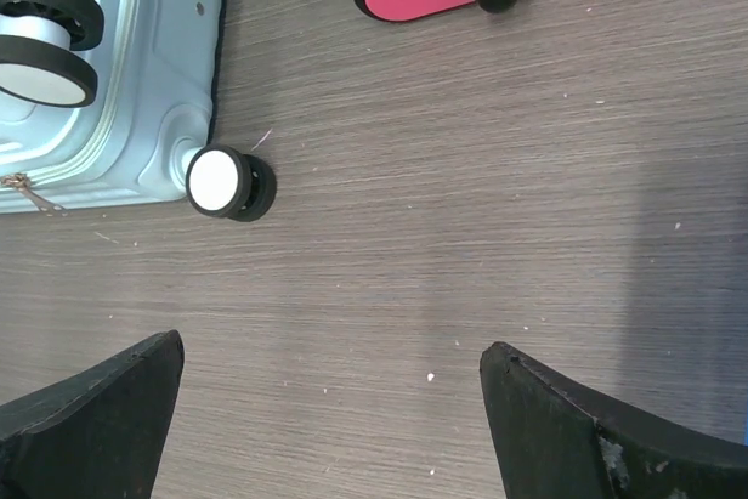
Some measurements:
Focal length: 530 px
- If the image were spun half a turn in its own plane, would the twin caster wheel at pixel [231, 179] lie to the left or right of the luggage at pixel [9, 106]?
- Left.
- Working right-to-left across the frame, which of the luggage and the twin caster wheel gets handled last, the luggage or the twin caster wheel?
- The luggage.
